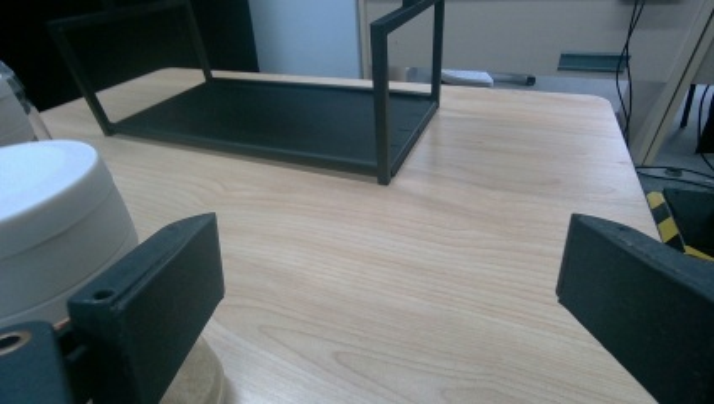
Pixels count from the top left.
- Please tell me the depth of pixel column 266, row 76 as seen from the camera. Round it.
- 72 centimetres or so.
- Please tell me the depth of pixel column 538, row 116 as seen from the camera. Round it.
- 50 centimetres or so.
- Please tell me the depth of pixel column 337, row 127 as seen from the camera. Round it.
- 46 centimetres or so.
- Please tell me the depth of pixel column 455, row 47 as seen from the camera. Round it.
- 156 centimetres or so.
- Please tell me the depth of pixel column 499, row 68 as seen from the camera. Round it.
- 155 centimetres or so.
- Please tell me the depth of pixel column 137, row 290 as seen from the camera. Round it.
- 6 centimetres or so.
